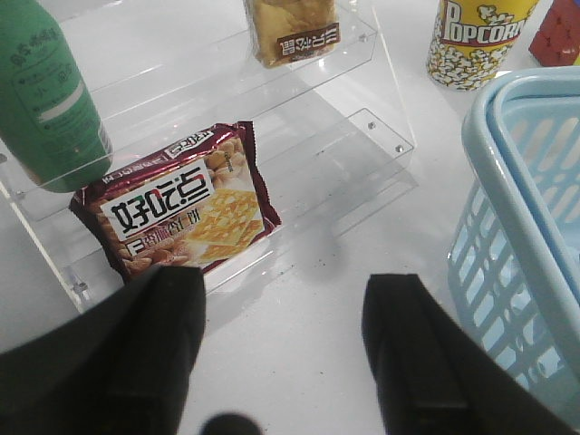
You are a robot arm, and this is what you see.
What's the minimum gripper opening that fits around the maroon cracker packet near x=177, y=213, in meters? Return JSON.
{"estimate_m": 0.136}
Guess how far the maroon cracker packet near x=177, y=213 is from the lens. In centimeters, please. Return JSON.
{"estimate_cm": 34.2}
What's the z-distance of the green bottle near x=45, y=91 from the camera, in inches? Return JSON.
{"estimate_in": 10.8}
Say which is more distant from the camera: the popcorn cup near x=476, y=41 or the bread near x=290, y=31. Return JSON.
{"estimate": "popcorn cup"}
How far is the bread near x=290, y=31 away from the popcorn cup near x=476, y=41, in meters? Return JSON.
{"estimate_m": 0.243}
